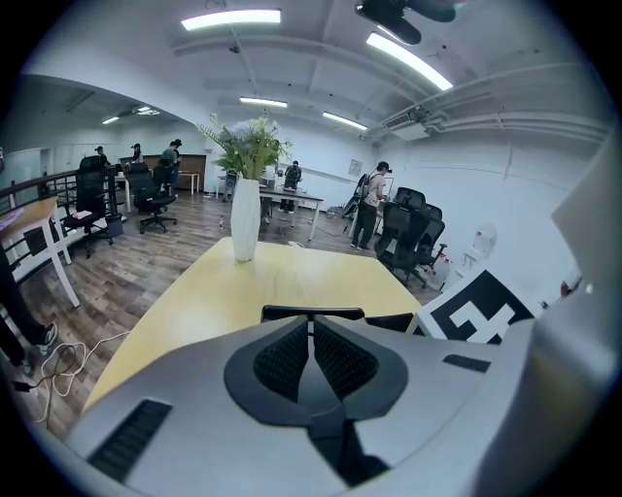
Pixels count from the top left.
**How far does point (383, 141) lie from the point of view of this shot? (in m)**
That's 3.962 m.

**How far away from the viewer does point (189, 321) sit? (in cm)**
Estimated at 16.6 cm.

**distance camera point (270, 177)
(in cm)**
236.7 cm from the camera.

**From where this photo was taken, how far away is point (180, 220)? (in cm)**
The camera is 200.6 cm from point (180, 220).

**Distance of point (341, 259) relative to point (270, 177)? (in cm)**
approx 240.4 cm

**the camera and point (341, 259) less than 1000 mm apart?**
Yes

